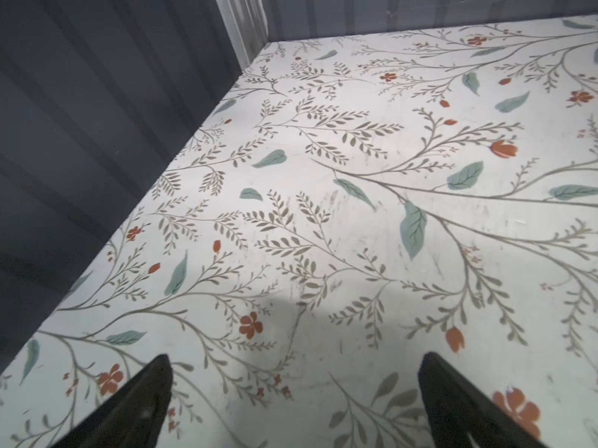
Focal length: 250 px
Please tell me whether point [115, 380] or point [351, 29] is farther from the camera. Point [351, 29]
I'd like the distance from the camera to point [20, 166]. 202 millimeters
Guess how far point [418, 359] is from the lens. 121 millimeters
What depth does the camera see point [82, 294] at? 189 millimeters
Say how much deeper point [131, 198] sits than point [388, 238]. 128 millimeters
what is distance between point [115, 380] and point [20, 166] 184 millimeters
